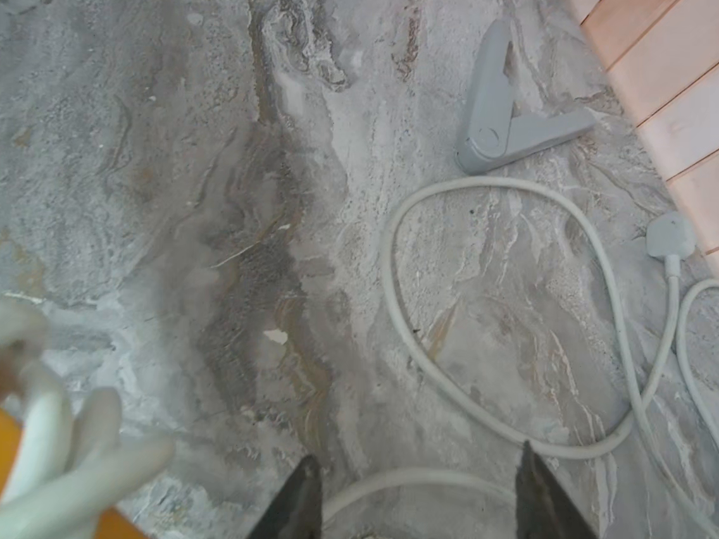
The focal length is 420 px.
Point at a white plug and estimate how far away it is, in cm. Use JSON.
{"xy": [668, 234], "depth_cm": 34.8}
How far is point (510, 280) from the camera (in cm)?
30.4
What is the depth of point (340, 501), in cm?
21.6
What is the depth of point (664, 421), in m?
0.302
